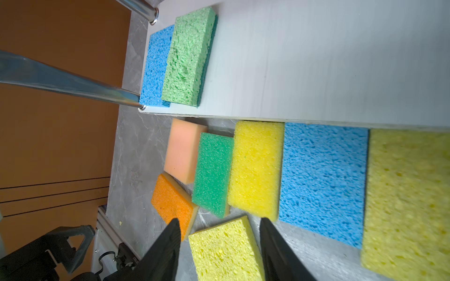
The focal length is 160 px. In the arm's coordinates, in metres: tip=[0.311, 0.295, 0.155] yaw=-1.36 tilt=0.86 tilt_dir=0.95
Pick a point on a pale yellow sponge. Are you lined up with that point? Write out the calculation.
Pale yellow sponge: pixel (405, 252)
Going straight down, the gripper lands at: (280, 190)
Offset right in the image ≈ 0.098 m
Offset up in the image ≈ -0.036 m
Image right, in the arm's axes = (cos(yaw), sin(yaw)) = (cos(-1.36), sin(-1.36)) = (0.209, -0.978)
Image up, in the arm's axes = (-sin(yaw), cos(yaw)) = (0.978, 0.209)
Move = offset right × image right + offset up × image up = 0.098 × (0.209, -0.978) + (-0.036) × (0.978, 0.209) = (-0.015, -0.103) m
New position = tip + move = (0.311, 0.295) + (-0.015, -0.103) = (0.296, 0.192) m
Distance to move = √((-0.015)² + (-0.103)²) = 0.104 m
Lined up (within 0.02 m)? 0.104 ≥ 0.02, so no
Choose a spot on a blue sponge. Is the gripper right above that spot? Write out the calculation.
Blue sponge: pixel (325, 151)
Going straight down, the gripper lands at: (280, 190)
Offset right in the image ≈ 0.049 m
Offset up in the image ≈ 0.043 m
Image right, in the arm's axes = (cos(yaw), sin(yaw)) = (cos(-1.36), sin(-1.36)) = (0.209, -0.978)
Image up, in the arm's axes = (-sin(yaw), cos(yaw)) = (0.978, 0.209)
Move = offset right × image right + offset up × image up = 0.049 × (0.209, -0.978) + 0.043 × (0.978, 0.209) = (0.052, -0.039) m
New position = tip + move = (0.311, 0.295) + (0.052, -0.039) = (0.363, 0.256) m
Distance to move = √(0.052² + (-0.039)²) = 0.065 m
Lined up (within 0.02 m)? 0.065 ≥ 0.02, so no
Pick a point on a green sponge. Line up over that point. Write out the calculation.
Green sponge: pixel (216, 145)
Going straight down, the gripper lands at: (280, 190)
Offset right in the image ≈ -0.095 m
Offset up in the image ≈ 0.055 m
Image right, in the arm's axes = (cos(yaw), sin(yaw)) = (cos(-1.36), sin(-1.36)) = (0.209, -0.978)
Image up, in the arm's axes = (-sin(yaw), cos(yaw)) = (0.978, 0.209)
Move = offset right × image right + offset up × image up = -0.095 × (0.209, -0.978) + 0.055 × (0.978, 0.209) = (0.034, 0.104) m
New position = tip + move = (0.311, 0.295) + (0.034, 0.104) = (0.345, 0.399) m
Distance to move = √(0.034² + 0.104²) = 0.109 m
Lined up to begin with (within 0.02 m)? 0.109 ≥ 0.02, so no
